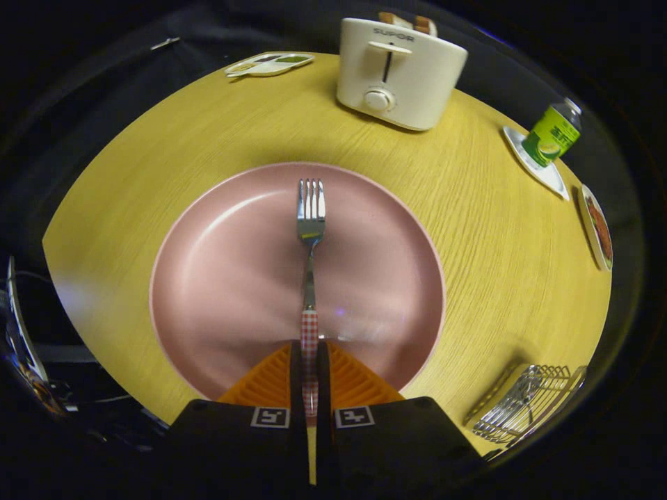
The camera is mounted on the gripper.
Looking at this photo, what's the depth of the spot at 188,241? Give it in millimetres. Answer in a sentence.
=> The spot at 188,241 is at a depth of 147 mm.
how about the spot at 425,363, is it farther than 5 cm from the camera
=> Yes
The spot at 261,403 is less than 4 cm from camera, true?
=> No
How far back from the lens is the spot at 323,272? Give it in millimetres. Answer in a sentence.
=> From the lens, the spot at 323,272 is about 158 mm away.
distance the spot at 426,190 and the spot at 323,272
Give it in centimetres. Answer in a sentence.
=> From the spot at 426,190 to the spot at 323,272 it is 12.9 cm.
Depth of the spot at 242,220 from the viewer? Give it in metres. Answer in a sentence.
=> Seen from the camera, the spot at 242,220 lies at a depth of 0.165 m.
